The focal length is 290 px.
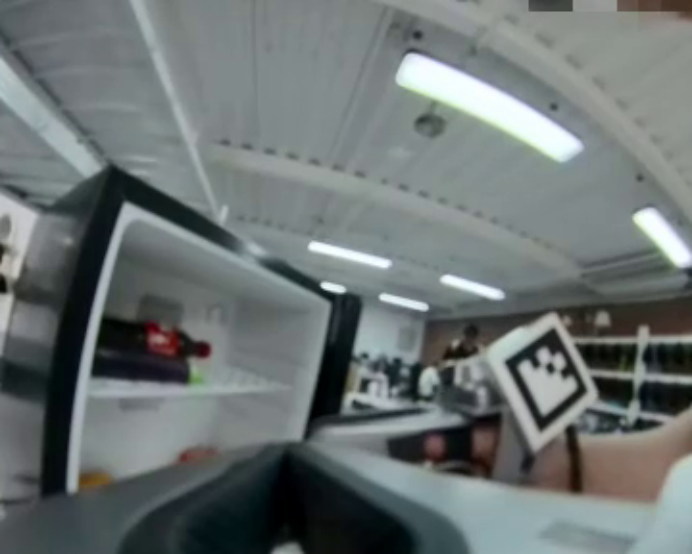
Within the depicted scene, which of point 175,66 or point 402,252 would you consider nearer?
point 175,66

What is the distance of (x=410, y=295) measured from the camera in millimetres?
5484

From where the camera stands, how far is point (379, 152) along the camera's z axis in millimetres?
2552

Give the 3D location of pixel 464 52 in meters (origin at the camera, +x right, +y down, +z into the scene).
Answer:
(0.734, -1.287, 1.469)

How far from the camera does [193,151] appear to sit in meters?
1.097

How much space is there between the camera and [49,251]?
183mm

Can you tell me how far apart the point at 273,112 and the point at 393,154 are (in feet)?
3.461

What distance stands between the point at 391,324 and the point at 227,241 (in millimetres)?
5640

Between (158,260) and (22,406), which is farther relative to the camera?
(158,260)

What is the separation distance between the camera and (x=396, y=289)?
543.7 cm

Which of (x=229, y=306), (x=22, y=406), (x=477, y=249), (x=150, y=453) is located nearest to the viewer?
(x=22, y=406)

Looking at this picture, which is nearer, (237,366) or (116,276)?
(116,276)

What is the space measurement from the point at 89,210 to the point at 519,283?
222.48 inches

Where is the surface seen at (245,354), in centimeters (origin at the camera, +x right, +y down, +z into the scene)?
(-19.3, 15.2, 52.4)

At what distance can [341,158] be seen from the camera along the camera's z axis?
270.8 cm

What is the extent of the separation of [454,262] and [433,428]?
4.802m

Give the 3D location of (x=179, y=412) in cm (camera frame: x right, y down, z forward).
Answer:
(-29.4, 24.8, 43.3)

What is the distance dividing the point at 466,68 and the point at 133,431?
2.241m

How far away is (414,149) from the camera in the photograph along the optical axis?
7.932 feet

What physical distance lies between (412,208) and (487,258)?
182.7cm

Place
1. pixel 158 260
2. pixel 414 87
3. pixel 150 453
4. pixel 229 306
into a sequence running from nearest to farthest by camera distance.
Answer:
1. pixel 158 260
2. pixel 150 453
3. pixel 229 306
4. pixel 414 87

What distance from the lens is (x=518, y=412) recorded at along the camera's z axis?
0.154m

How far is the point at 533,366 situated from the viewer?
0.547 ft
